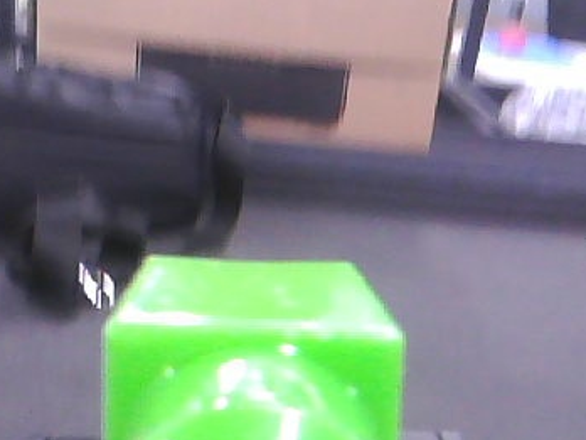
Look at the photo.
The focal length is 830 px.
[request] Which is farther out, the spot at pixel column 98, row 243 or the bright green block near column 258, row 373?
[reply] spot at pixel column 98, row 243
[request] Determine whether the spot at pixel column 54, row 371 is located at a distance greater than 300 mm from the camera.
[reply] yes
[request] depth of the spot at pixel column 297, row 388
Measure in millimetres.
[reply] 82
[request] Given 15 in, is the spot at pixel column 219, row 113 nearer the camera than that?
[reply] no
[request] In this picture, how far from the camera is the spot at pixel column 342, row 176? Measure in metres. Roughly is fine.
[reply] 0.96
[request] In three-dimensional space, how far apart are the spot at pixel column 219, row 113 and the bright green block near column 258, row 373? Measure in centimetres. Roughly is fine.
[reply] 77
